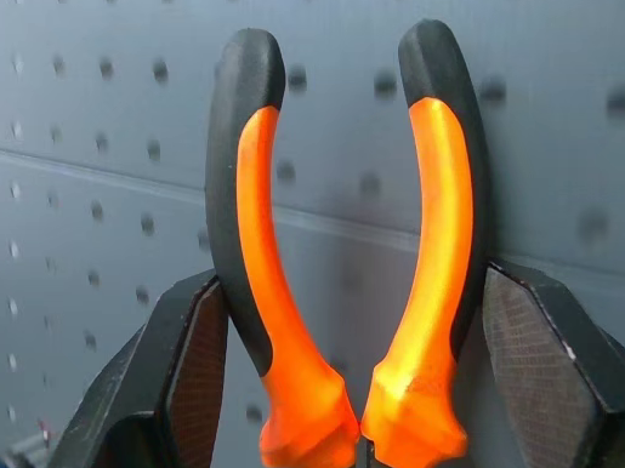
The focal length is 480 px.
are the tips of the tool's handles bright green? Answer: no, they're black
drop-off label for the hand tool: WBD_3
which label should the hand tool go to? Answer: WBD_3
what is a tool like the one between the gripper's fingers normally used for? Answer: it's used for gripping, bending or cutting things like wire.
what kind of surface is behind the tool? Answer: a grey panel with rows of holes
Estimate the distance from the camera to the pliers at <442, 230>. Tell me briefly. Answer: 0.091 m or so.
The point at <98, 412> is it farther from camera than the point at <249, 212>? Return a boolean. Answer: False
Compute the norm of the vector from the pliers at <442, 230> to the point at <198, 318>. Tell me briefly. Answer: 0.047 m or so.
